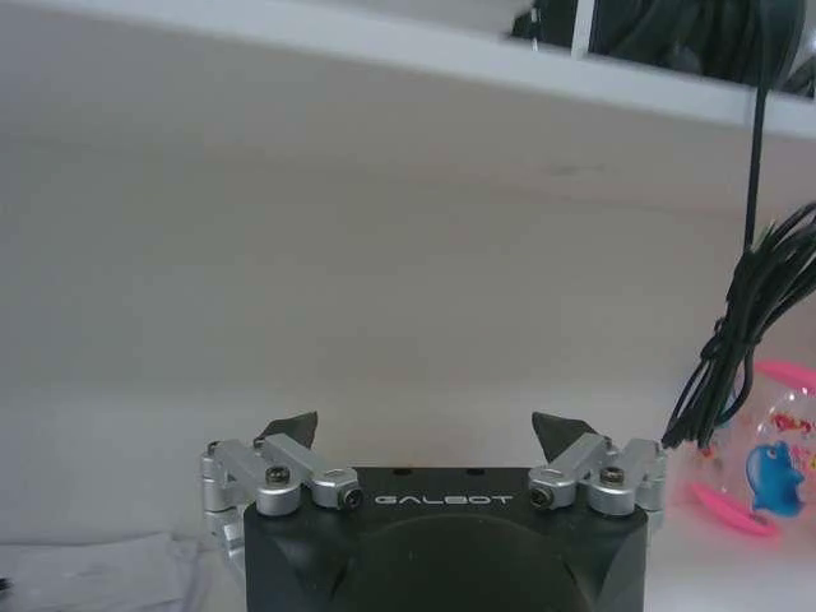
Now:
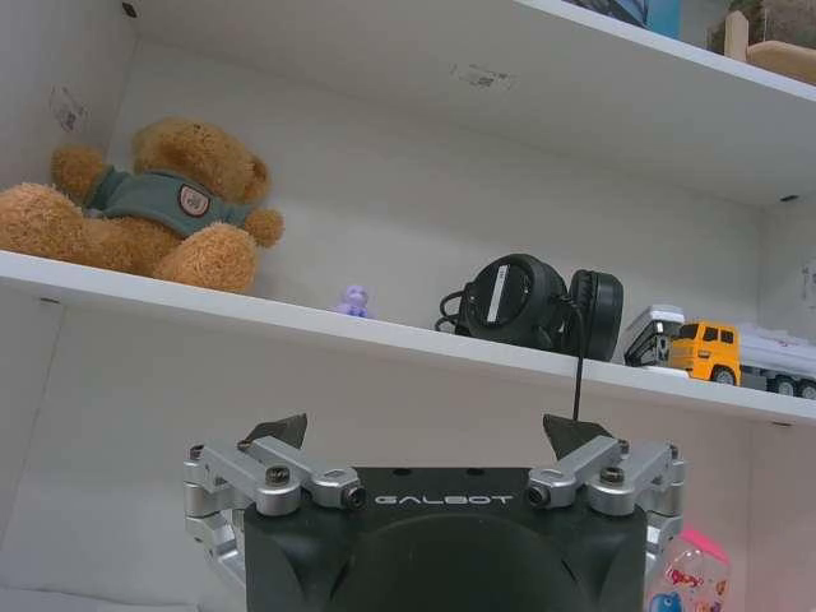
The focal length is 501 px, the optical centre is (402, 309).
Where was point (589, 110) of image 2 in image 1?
out of view
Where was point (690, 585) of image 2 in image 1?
[801, 432]
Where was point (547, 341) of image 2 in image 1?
[692, 64]
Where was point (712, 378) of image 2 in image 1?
out of view
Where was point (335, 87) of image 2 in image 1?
out of view
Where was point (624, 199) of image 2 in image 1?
out of view
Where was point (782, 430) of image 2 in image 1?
out of view
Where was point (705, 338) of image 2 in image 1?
out of view
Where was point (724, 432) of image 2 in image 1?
out of view
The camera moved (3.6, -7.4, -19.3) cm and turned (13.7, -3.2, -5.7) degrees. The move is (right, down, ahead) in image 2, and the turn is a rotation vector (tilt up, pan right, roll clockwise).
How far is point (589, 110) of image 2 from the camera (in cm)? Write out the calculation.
Same point in image 1: out of view, so can't triangulate
Estimated depth ≈ 62.2 cm
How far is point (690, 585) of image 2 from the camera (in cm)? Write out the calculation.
Same point in image 1: (801, 432)
Lens distortion: small
Corrected for the turn = (801, 432) rotated by (-13.7, 3.2, 5.7) degrees = (874, 629)
Parallax in x = 874 − 690 = 184 px
Pixels from centre = 874 − 402 = 472 px
Depth = (focal length × move right − pixels from centre × move ahead) ÷ parallax = (501 × 3.6 − 472 × (-19.3)) ÷ 184 = (1803.6 − (-9109.6)) ÷ 184 = 10913.2 ÷ 184 = 59.3 cm
